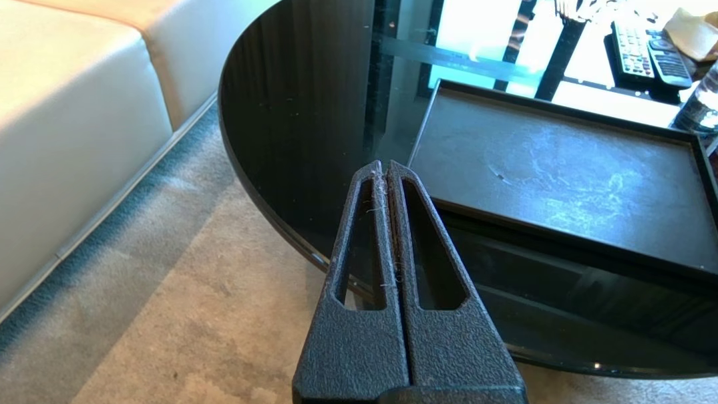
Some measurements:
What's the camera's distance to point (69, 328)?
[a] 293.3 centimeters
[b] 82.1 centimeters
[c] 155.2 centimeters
[b]
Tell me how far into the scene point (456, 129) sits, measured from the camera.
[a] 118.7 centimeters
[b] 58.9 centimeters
[b]
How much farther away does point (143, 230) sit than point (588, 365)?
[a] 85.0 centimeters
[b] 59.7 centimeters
[b]
